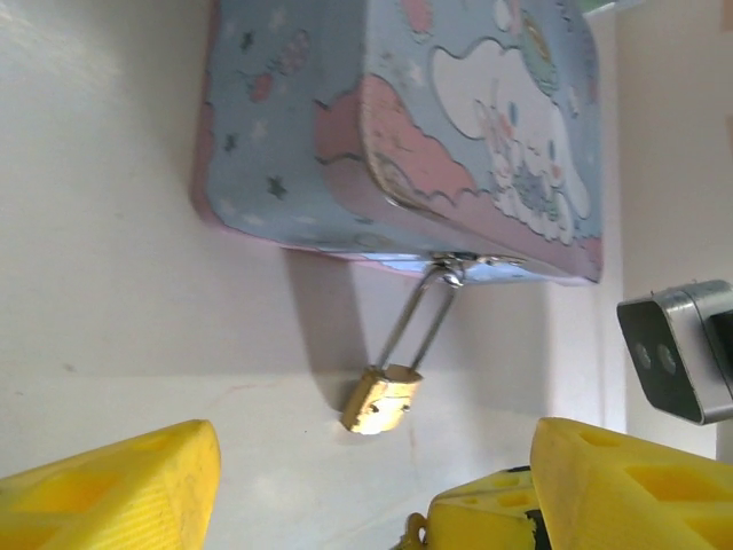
Tell me the distance from the viewpoint to the small brass padlock at [381, 399]. -> About 176 millimeters from the camera.
Distance of the surface at [150, 509] from the lens? -> About 68 millimeters.
How much is the distance from the pale blue cartoon tin at [401, 138] to the surface at [367, 218]? -> ~21 millimeters
